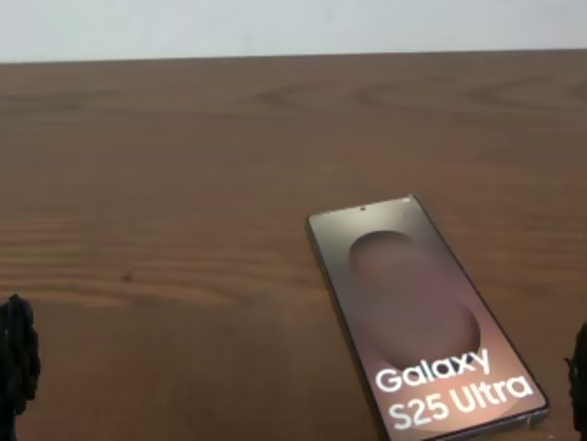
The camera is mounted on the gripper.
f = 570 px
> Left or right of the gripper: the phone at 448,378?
Looks like right.
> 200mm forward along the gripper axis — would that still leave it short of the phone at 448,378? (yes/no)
no
